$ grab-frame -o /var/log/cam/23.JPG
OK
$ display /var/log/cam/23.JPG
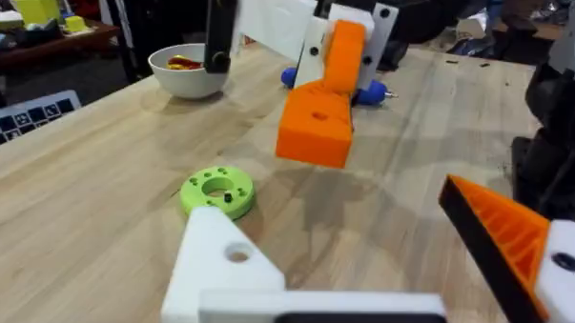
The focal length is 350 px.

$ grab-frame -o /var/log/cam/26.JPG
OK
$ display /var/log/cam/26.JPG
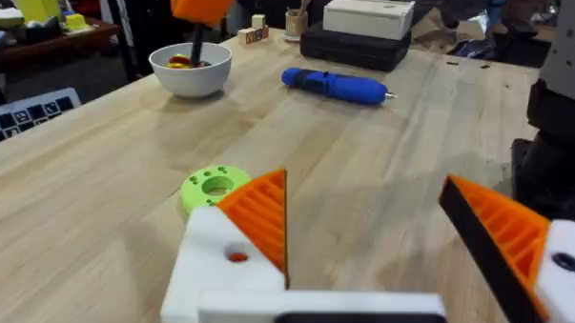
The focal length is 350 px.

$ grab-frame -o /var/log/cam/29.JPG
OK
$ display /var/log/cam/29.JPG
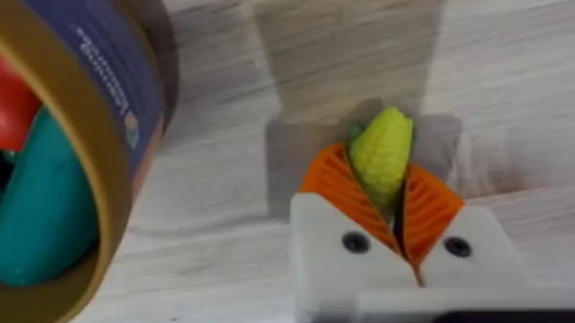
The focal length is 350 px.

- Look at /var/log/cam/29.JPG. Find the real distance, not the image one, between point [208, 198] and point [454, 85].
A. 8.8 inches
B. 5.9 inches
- B
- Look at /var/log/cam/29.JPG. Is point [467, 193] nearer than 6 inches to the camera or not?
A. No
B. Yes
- A
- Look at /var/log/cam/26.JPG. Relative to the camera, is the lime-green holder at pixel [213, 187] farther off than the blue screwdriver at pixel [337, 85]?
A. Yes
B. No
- B
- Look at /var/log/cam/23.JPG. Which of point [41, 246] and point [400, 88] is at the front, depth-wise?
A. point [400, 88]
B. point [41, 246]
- B
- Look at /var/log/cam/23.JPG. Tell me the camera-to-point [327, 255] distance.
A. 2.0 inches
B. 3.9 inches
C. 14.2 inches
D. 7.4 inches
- C
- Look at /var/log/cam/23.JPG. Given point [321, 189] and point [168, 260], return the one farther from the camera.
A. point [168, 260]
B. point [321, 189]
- B
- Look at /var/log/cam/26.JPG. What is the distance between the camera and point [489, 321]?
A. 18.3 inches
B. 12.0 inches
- B
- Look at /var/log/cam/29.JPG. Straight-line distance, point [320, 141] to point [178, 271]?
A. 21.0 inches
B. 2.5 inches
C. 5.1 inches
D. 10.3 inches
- C
